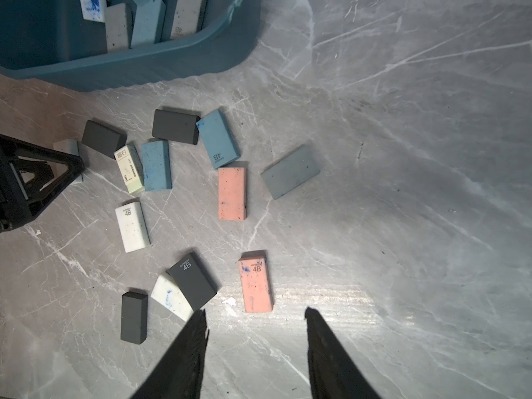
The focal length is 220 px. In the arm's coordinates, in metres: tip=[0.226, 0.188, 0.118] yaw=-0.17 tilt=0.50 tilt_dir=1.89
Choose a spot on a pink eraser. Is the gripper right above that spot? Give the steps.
Pink eraser: pixel (231, 175)
Spot straight below the gripper: (288, 253)
Offset right in the image ≈ -0.049 m
Offset up in the image ≈ 0.064 m
Image right, in the arm's axes = (cos(yaw), sin(yaw)) = (cos(-0.17), sin(-0.17)) = (0.986, -0.169)
Image up, in the arm's axes = (-sin(yaw), cos(yaw)) = (0.169, 0.986)
Move = offset right × image right + offset up × image up = -0.049 × (0.986, -0.169) + 0.064 × (0.169, 0.986) = (-0.037, 0.071) m
Target = tip + move = (0.226, 0.188) + (-0.037, 0.071) = (0.189, 0.259) m
Distance to move = √((-0.037)² + 0.071²) = 0.080 m
Lined up (within 0.02 m)? 0.080 ≥ 0.02, so no
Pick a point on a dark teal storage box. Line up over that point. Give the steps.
Dark teal storage box: pixel (36, 36)
Spot straight below the gripper: (288, 253)
Offset right in the image ≈ -0.249 m
Offset up in the image ≈ 0.194 m
Image right, in the arm's axes = (cos(yaw), sin(yaw)) = (cos(-0.17), sin(-0.17)) = (0.986, -0.169)
Image up, in the arm's axes = (-sin(yaw), cos(yaw)) = (0.169, 0.986)
Move = offset right × image right + offset up × image up = -0.249 × (0.986, -0.169) + 0.194 × (0.169, 0.986) = (-0.213, 0.233) m
Target = tip + move = (0.226, 0.188) + (-0.213, 0.233) = (0.013, 0.421) m
Distance to move = √((-0.213)² + 0.233²) = 0.316 m
Lined up to begin with (within 0.02 m)? 0.316 ≥ 0.02, so no
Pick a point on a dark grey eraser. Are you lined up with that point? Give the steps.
Dark grey eraser: pixel (133, 300)
Spot straight below the gripper: (288, 253)
Offset right in the image ≈ -0.155 m
Offset up in the image ≈ -0.054 m
Image right, in the arm's axes = (cos(yaw), sin(yaw)) = (cos(-0.17), sin(-0.17)) = (0.986, -0.169)
Image up, in the arm's axes = (-sin(yaw), cos(yaw)) = (0.169, 0.986)
Move = offset right × image right + offset up × image up = -0.155 × (0.986, -0.169) + (-0.054) × (0.169, 0.986) = (-0.162, -0.027) m
Target = tip + move = (0.226, 0.188) + (-0.162, -0.027) = (0.064, 0.161) m
Distance to move = √((-0.162)² + (-0.027)²) = 0.164 m
Lined up (within 0.02 m)? 0.164 ≥ 0.02, so no
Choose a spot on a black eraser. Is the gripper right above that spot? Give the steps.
Black eraser: pixel (100, 137)
Spot straight below the gripper: (288, 253)
Offset right in the image ≈ -0.193 m
Offset up in the image ≈ 0.101 m
Image right, in the arm's axes = (cos(yaw), sin(yaw)) = (cos(-0.17), sin(-0.17)) = (0.986, -0.169)
Image up, in the arm's axes = (-sin(yaw), cos(yaw)) = (0.169, 0.986)
Move = offset right × image right + offset up × image up = -0.193 × (0.986, -0.169) + 0.101 × (0.169, 0.986) = (-0.173, 0.132) m
Target = tip + move = (0.226, 0.188) + (-0.173, 0.132) = (0.053, 0.320) m
Distance to move = √((-0.173)² + 0.132²) = 0.218 m
Lined up (within 0.02 m)? 0.218 ≥ 0.02, so no
